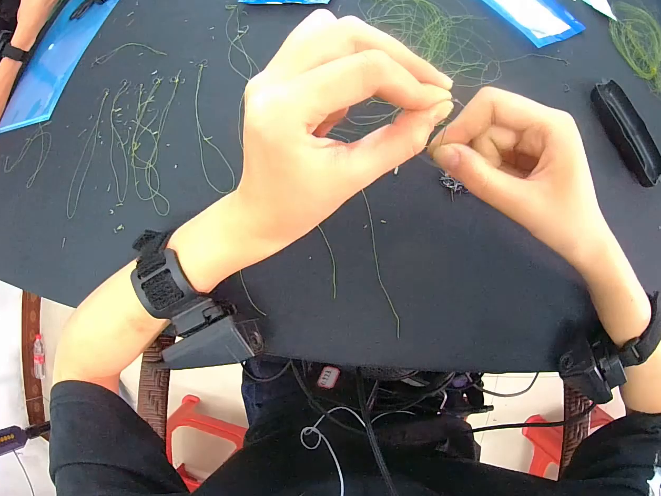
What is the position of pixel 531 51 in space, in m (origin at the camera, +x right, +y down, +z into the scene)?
(0.199, -0.198, 0.228)

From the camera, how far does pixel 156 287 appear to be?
0.163m

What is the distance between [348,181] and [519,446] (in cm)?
117.3

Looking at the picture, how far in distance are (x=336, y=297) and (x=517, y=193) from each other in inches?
5.24

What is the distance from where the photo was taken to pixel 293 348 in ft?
0.704

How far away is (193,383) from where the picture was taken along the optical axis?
1.096 metres

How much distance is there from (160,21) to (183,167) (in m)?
0.229

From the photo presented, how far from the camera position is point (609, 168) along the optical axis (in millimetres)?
215

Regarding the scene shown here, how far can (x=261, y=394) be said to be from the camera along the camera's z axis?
0.446 metres

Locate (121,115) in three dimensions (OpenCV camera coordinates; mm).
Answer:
(-214, -138, 259)

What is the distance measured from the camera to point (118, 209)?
0.243 metres

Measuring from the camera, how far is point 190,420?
2.691 feet

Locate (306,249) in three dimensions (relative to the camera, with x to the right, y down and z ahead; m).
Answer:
(-0.017, 0.001, 0.224)

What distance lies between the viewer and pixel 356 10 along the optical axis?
25.3 cm

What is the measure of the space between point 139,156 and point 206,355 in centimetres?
19.2

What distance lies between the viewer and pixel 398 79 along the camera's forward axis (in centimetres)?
10.5

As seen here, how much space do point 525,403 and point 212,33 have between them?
1.269 metres
